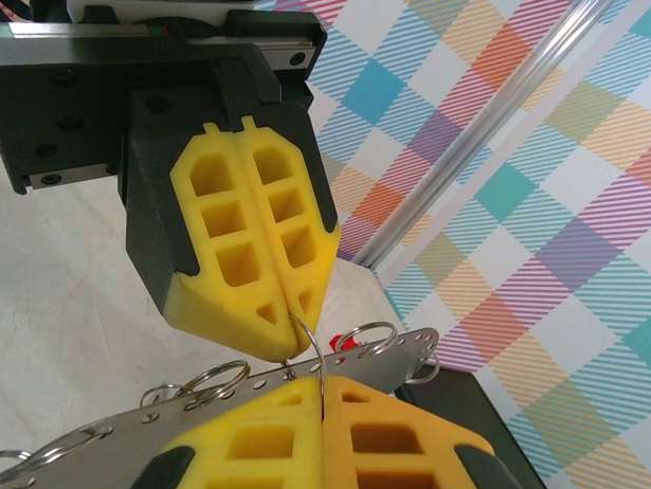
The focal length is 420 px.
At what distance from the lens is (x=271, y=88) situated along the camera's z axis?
0.392ft

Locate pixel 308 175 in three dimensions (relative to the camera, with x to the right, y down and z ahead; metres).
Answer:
(-0.005, -0.020, 0.121)

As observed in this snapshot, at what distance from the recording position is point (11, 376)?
12.16 inches

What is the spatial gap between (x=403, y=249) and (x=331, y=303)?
280mm

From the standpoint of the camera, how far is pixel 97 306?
404 millimetres

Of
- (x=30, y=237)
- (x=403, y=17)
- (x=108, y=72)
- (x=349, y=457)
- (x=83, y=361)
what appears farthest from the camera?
(x=403, y=17)

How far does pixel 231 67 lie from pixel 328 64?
58.3cm

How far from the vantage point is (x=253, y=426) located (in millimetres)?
71

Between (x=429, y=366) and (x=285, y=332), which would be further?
(x=429, y=366)

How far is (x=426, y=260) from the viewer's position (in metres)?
0.853

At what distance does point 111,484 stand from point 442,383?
0.542 metres

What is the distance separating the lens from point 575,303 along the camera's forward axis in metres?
0.624

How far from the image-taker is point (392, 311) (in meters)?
0.809

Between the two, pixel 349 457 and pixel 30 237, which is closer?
pixel 349 457

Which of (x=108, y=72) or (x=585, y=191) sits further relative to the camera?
(x=585, y=191)

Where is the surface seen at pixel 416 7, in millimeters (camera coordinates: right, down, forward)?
(140, -363, 638)

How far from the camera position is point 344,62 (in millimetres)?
656

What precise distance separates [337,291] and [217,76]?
0.642 metres

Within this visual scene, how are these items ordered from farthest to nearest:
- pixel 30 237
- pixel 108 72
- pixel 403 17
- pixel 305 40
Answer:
pixel 403 17 > pixel 30 237 > pixel 305 40 > pixel 108 72

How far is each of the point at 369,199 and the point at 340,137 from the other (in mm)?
168

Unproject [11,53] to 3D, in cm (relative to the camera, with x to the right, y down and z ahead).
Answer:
(-6.7, -4.1, 8.7)

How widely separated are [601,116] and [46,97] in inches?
31.01

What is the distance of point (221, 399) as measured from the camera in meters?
0.112
